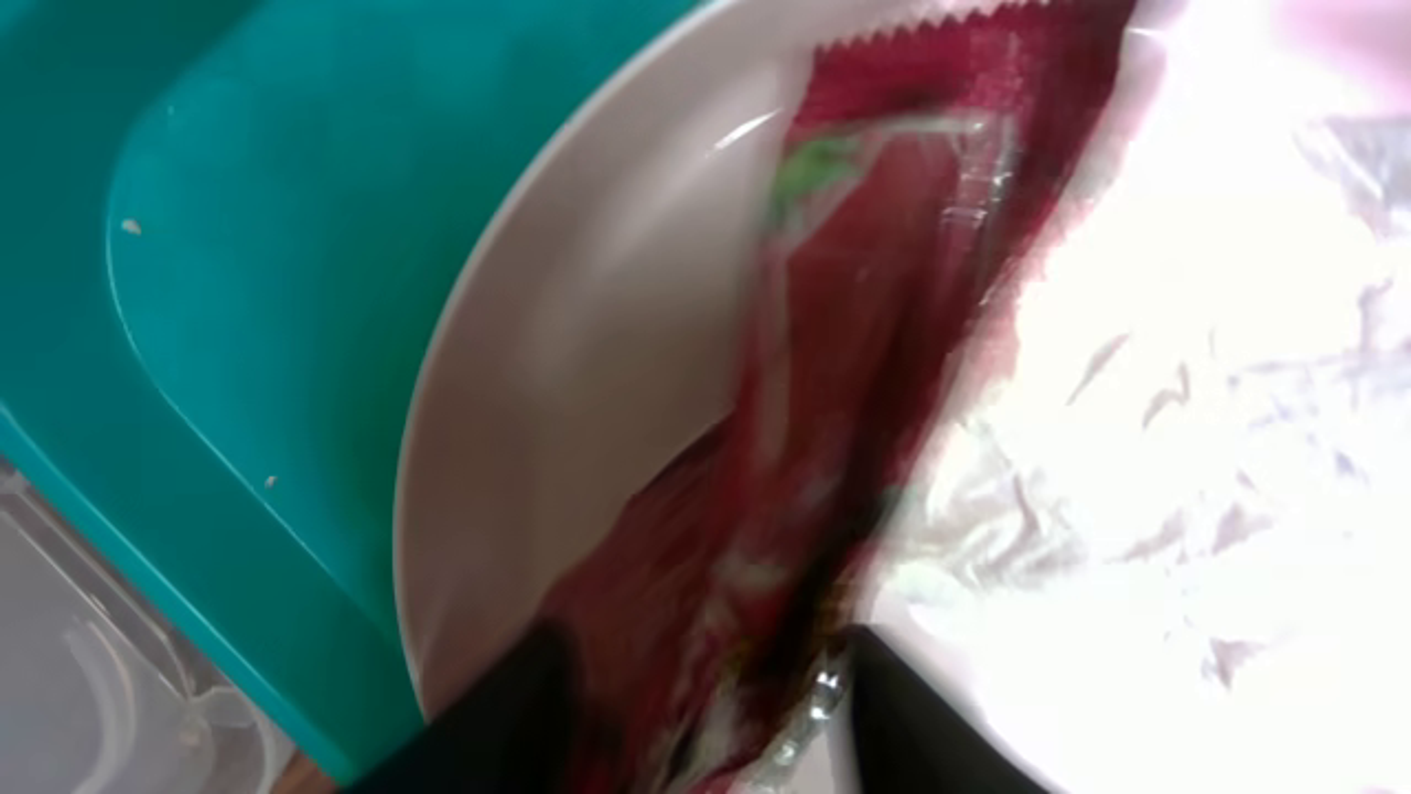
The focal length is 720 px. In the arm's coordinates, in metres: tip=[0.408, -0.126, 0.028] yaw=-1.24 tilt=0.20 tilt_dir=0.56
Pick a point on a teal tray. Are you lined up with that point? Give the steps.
Teal tray: at (267, 153)
Spot straight below the gripper: (700, 653)
Gap right in the image ≈ -0.069 m
Gap up in the image ≈ 0.065 m
Image right, in the arm's axes = (cos(yaw), sin(yaw)) = (cos(-1.24), sin(-1.24)) = (0.325, -0.946)
Image up, in the arm's axes = (-sin(yaw), cos(yaw)) = (0.946, 0.325)
Move = gap right × image right + gap up × image up = -0.069 × (0.325, -0.946) + 0.065 × (0.946, 0.325) = (0.039, 0.086) m
Target = tip + move = (0.408, -0.126) + (0.039, 0.086) = (0.447, -0.040) m
Distance to move = √(0.039² + 0.086²) = 0.094 m
Lined up (within 0.02 m)? 0.094 ≥ 0.02, so no
